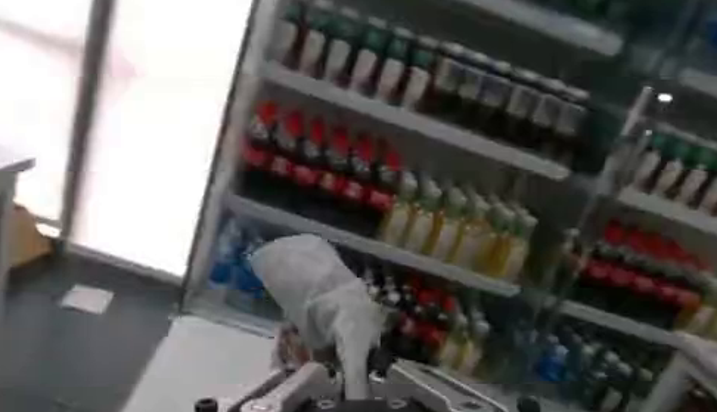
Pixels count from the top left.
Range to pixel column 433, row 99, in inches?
About 53.6 in
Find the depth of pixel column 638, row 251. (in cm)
About 146.9 cm
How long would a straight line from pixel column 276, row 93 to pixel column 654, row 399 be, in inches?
About 55.9 in
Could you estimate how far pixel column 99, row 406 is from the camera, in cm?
About 131.1 cm
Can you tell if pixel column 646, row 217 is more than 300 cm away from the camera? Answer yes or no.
No
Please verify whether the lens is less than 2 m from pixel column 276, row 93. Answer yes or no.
Yes
